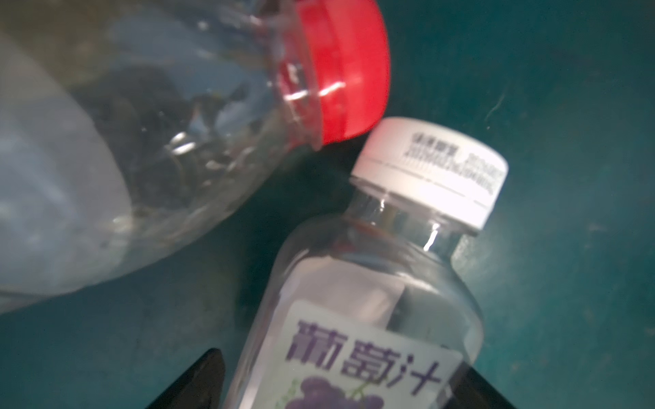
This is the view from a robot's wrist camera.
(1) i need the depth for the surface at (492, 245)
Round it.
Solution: 10 cm
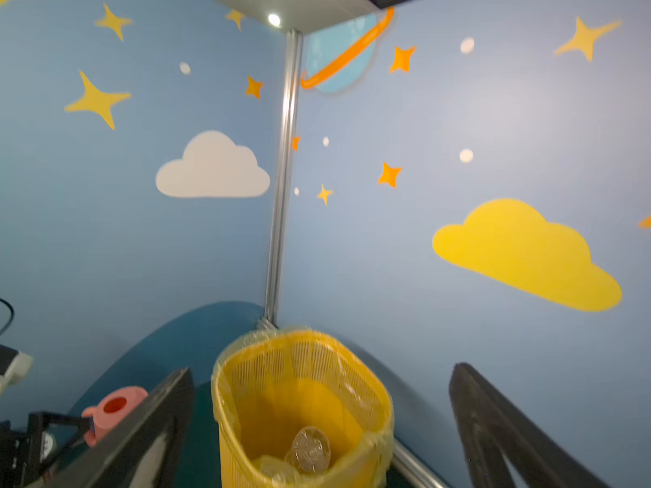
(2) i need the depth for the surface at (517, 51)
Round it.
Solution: 39 cm
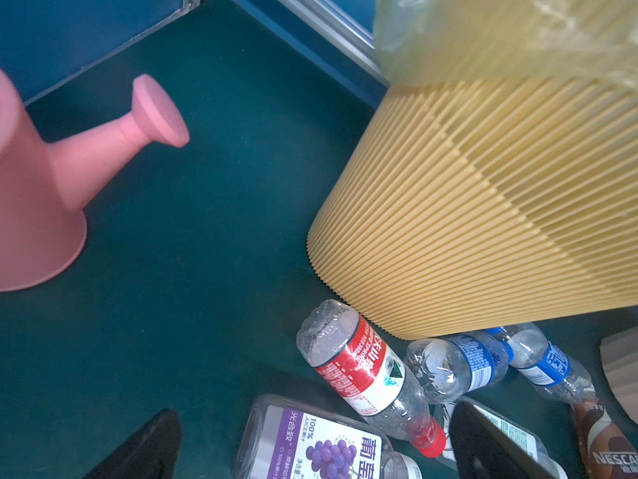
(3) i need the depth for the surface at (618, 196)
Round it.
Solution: 12 cm
